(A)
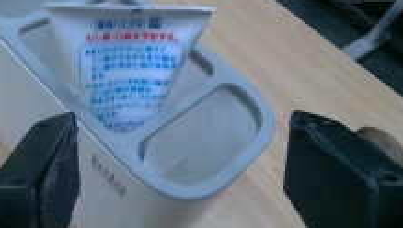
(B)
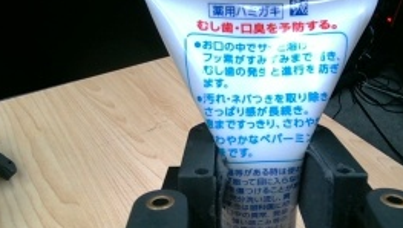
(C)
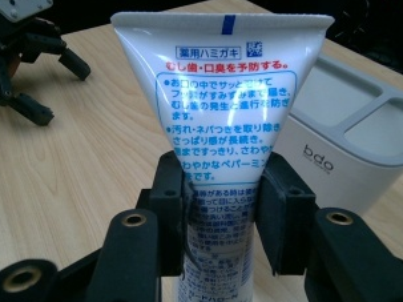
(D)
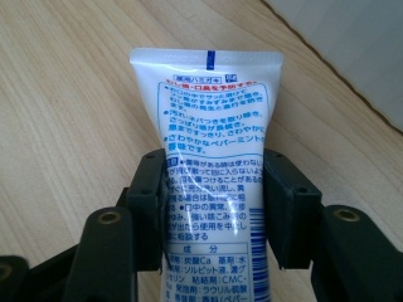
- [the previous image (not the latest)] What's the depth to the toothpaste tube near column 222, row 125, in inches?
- Approximately 3.2 inches
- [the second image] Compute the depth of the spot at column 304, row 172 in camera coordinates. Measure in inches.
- Approximately 3.4 inches
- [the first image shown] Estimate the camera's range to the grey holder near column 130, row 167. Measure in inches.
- Approximately 5.9 inches
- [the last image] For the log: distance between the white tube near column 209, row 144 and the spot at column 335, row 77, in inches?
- Approximately 3.5 inches
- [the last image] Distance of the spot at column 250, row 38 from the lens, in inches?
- Approximately 5.5 inches
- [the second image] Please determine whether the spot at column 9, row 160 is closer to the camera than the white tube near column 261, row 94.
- Nope
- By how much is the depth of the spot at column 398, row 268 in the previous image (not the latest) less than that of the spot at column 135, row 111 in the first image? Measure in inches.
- 4.2 inches
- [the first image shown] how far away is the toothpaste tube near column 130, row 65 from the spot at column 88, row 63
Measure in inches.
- Approximately 0.6 inches
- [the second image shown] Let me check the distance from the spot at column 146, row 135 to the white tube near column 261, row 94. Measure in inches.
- Approximately 14.0 inches
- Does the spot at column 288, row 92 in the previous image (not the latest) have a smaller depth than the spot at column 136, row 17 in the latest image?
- Yep
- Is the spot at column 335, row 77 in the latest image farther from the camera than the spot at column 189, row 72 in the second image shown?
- Yep
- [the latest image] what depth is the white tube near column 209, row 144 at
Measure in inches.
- Approximately 3.3 inches
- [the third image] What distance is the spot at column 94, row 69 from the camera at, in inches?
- Approximately 16.0 inches
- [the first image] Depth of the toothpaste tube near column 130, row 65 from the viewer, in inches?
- Approximately 6.0 inches
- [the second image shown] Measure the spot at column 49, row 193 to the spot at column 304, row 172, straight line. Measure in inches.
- Approximately 12.8 inches
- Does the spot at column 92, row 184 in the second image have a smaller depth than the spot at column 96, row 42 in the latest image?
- Nope
